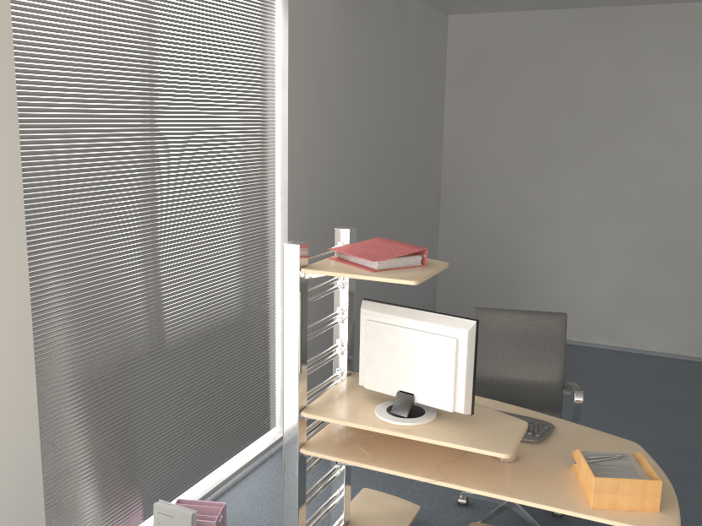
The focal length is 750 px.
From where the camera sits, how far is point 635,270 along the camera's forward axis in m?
6.74

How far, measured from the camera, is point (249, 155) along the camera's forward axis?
13.8ft

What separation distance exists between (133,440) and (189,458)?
514mm

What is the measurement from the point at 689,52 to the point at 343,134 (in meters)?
3.17

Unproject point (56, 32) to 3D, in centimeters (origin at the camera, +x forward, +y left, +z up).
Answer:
(284, 113, 88)

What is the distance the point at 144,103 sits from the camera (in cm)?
334

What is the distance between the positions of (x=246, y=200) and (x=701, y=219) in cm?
420

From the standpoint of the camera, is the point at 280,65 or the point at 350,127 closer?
the point at 280,65

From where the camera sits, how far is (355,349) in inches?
225

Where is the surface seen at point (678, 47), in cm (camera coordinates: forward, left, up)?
(631, -270, 178)

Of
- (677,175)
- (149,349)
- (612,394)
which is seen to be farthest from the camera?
(677,175)

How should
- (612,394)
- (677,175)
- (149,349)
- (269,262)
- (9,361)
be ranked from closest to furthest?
(9,361), (149,349), (269,262), (612,394), (677,175)

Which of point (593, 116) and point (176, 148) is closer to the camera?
point (176, 148)

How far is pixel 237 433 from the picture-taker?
4.36 meters

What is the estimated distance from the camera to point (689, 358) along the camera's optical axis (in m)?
6.66

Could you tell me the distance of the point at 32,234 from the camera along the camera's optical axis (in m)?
2.82

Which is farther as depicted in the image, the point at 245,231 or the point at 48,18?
the point at 245,231

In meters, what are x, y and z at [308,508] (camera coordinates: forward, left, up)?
(3.97, 0.23, -1.31)

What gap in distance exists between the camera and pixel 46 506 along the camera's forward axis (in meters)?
3.02

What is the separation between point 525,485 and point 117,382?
1815 mm

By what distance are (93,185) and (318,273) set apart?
105 cm

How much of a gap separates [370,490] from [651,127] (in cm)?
427

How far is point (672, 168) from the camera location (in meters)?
6.48
